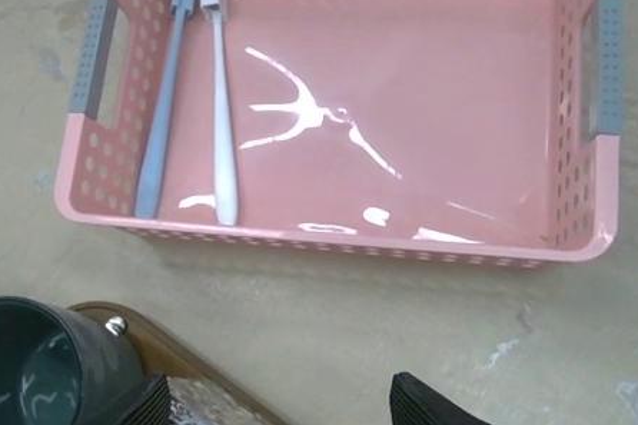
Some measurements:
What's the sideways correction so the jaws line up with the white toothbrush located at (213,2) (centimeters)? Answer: left 4.6
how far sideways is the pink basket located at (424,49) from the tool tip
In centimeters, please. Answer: right 9.7
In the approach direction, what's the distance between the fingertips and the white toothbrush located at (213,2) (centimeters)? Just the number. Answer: 34.0
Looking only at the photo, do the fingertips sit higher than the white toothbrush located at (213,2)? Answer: no
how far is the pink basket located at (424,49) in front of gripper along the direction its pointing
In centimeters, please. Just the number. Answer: 30.6
